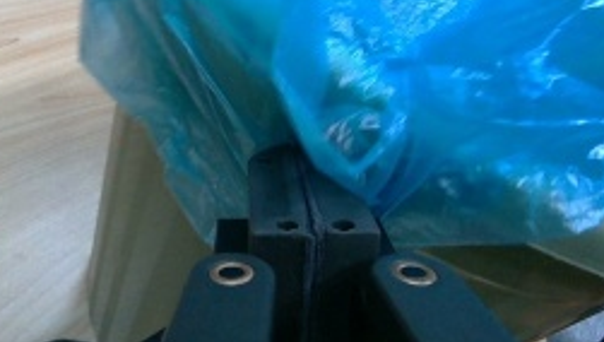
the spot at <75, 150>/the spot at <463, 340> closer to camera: The spot at <463, 340>
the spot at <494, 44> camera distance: 10.4 cm
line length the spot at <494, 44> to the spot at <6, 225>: 24.3 cm
